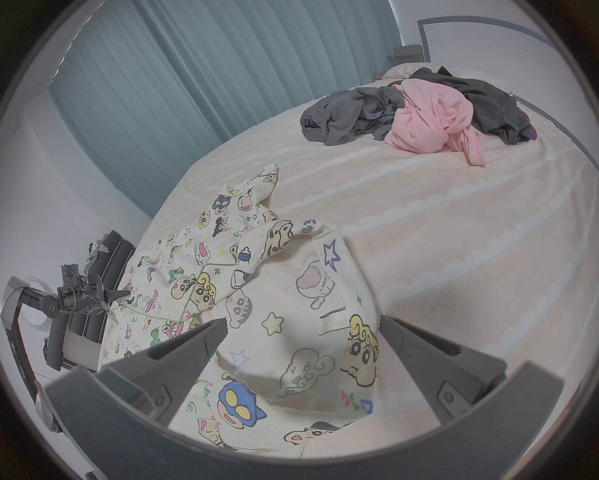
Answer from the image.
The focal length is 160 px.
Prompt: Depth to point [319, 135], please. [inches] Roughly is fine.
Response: About 13 in from the camera.

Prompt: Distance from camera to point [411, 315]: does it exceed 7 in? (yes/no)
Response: no

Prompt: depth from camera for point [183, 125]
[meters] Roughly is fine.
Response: It's 1.06 m away.

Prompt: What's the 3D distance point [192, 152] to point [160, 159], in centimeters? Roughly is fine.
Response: 40 cm

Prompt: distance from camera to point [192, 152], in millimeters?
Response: Depth: 1272 mm.

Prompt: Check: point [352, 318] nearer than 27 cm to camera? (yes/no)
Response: yes

